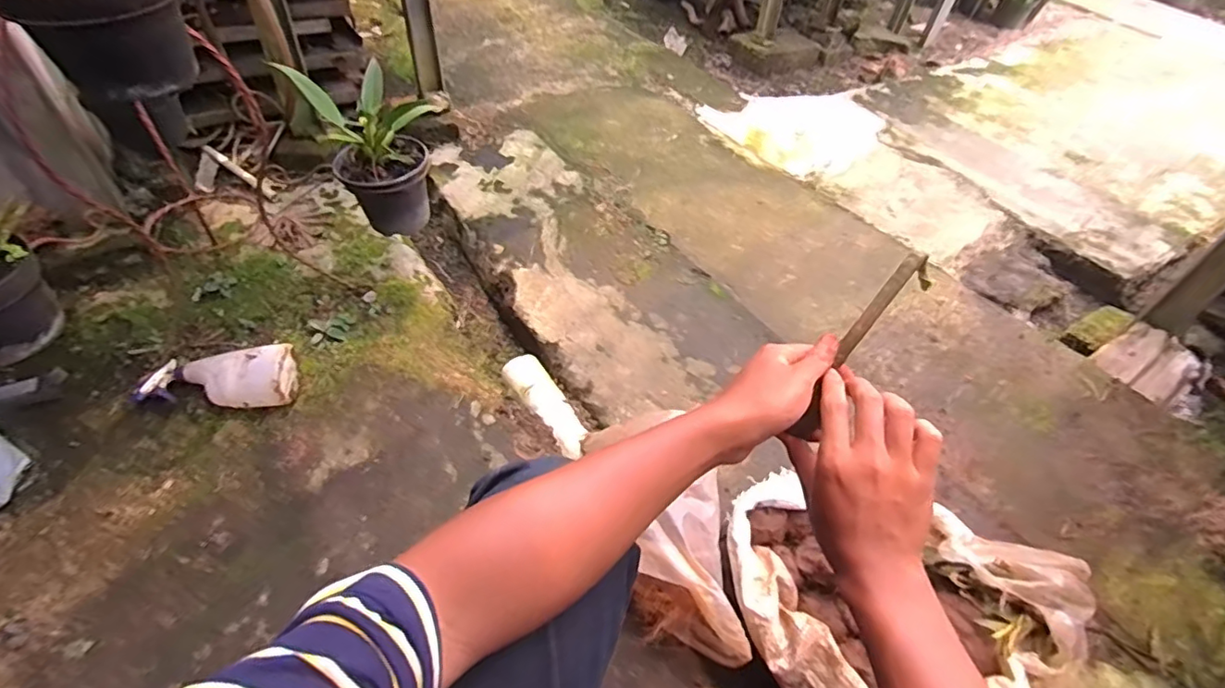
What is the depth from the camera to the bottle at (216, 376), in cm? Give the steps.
Edge pixels: (133, 396), (298, 372)
Real size across the view ~ 29.7 cm
Size in the image = sqrt((298 - 133)**2 + (396 - 372)**2) = 167 px
Focal length ~ 560 px
Distance from the camera = focal length * real size / size in the image = 560 * 29.7 / 167 = 99.6 cm
